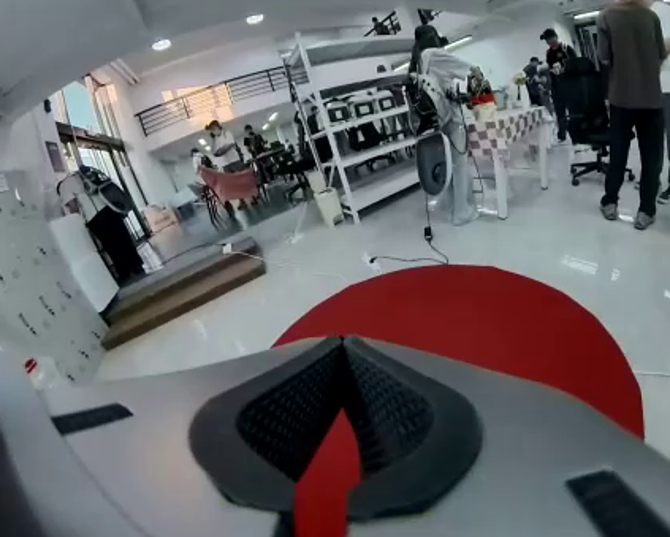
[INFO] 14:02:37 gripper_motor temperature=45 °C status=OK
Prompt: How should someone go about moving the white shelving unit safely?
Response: Clear the items off its shelves first, then have two people lift it by the frame and keep it upright.

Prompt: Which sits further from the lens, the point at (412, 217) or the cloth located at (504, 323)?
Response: The point at (412, 217)

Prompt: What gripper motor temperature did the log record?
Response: The log recorded a gripper motor temperature of 45 °C.

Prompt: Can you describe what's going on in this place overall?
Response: This is a bright indoor space with a shiny pale floor, where several people are standing or moving about in the background. There is a white shelving unit, a table with a checked cover, and a dark office chair, with a railed upper level behind. In the foreground, the gripper's dark jaws are near a large red rounded area.

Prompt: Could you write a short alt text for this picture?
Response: Wide-angle view past a gripper's dark jaws into a bright white room with shelves, a checked-covered table and people in the background.

